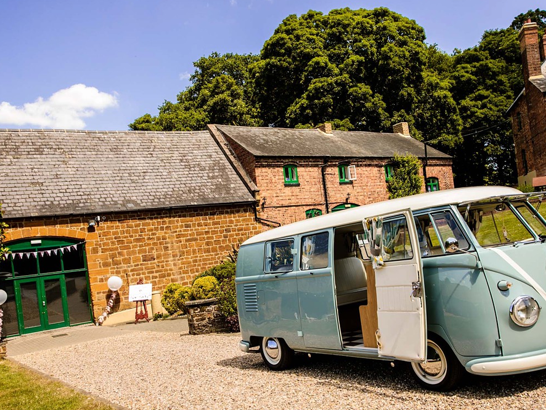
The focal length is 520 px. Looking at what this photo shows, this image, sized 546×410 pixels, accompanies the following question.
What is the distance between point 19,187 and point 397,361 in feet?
59.1

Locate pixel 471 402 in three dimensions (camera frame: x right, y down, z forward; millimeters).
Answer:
(2119, 2105, 5436)

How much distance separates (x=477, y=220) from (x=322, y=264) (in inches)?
91.2

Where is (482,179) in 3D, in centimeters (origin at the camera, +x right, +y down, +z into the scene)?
(1917, -235, 4664)

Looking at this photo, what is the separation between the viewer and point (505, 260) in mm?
5615

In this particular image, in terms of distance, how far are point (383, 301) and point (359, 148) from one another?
24.8m

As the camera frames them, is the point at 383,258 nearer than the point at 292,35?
Yes

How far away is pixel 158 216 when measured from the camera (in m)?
22.0

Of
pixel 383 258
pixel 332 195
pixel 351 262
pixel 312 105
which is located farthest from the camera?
pixel 312 105

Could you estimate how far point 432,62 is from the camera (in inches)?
2016

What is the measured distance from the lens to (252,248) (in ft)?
30.4

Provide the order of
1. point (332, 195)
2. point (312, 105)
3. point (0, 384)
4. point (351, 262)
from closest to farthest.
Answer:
point (351, 262)
point (0, 384)
point (332, 195)
point (312, 105)

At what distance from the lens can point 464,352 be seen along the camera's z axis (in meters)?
5.61

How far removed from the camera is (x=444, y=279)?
5.86 meters

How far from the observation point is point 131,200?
71.4ft

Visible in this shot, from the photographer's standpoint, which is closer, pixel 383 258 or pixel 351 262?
pixel 383 258

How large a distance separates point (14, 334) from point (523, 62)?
3184cm

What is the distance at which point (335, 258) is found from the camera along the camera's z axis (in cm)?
813

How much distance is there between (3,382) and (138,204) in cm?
1215

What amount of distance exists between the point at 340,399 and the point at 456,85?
44.3 m

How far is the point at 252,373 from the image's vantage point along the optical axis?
8464 mm

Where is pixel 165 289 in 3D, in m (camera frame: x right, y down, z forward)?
(-4.37, 3.42, 21.14)

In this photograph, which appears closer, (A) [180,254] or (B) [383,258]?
(B) [383,258]
